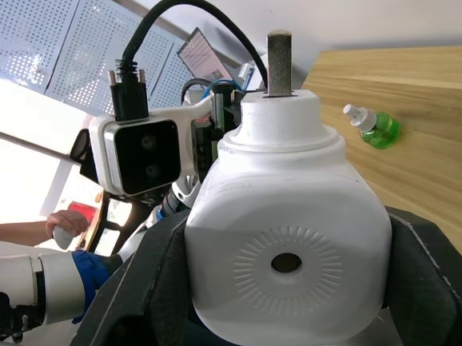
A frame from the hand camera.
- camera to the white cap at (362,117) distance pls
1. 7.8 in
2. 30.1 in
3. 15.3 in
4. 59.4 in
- 3
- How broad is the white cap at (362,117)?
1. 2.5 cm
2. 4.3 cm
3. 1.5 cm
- 1
